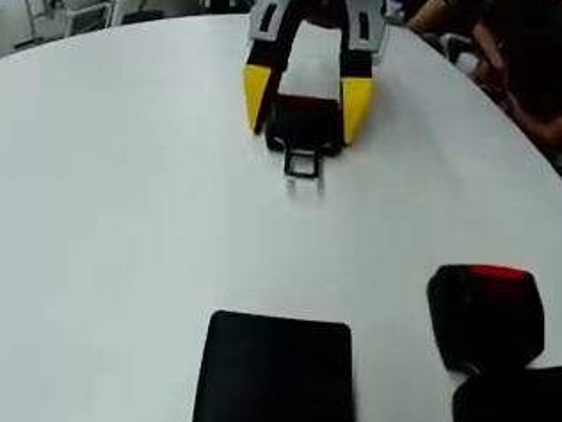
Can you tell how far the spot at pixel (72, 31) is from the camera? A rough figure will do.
~187 cm
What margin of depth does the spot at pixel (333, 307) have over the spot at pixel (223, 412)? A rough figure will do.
~7 cm
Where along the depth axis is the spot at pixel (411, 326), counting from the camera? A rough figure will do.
~16 cm
